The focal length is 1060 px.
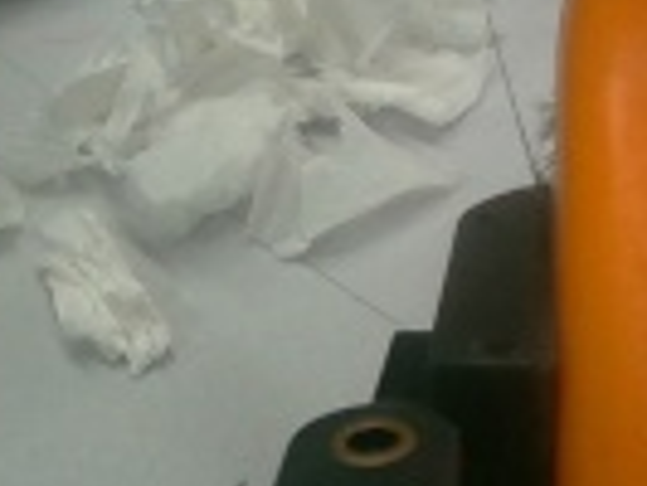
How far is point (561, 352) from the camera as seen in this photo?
7.9 cm

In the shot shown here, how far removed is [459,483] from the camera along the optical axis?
2.70 inches

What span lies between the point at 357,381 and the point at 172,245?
0.074 meters

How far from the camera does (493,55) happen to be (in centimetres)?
29.9

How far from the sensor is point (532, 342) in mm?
79

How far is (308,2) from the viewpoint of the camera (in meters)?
0.283

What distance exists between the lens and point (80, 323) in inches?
10.67

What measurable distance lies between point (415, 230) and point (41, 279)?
9.7cm

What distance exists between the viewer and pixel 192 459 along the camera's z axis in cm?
23.1

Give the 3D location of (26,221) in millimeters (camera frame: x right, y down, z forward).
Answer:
(-76, -6, 308)

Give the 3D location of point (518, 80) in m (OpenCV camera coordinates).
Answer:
(0.054, -0.045, 0.289)

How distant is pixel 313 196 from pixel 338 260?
0.075ft

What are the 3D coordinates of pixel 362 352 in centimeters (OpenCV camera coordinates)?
(1.0, 2.4, 23.7)

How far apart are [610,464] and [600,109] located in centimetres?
2.9

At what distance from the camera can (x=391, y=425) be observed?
0.246 ft

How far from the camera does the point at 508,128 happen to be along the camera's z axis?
10.86 inches
